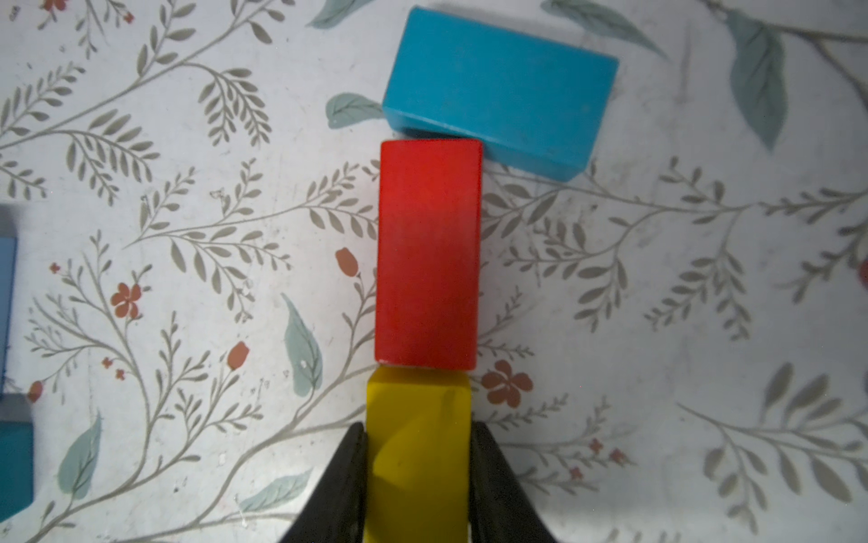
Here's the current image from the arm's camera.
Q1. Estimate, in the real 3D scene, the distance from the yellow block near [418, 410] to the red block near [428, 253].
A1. 0.040 m.

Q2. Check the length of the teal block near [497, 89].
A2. 0.060 m.

